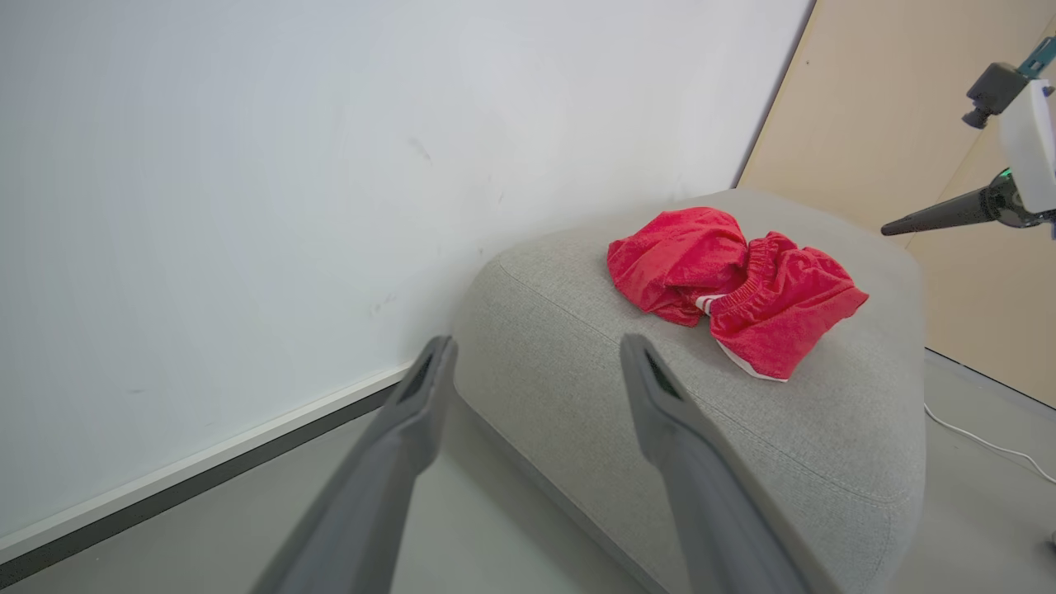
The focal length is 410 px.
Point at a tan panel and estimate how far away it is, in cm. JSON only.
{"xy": [907, 124], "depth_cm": 103.3}
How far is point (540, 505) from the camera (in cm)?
58.4
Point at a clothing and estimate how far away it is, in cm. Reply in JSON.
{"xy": [725, 280], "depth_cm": 42.5}
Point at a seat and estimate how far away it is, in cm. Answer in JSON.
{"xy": [742, 430], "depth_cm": 36.1}
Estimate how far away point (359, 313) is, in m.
0.572
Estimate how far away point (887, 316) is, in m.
0.530
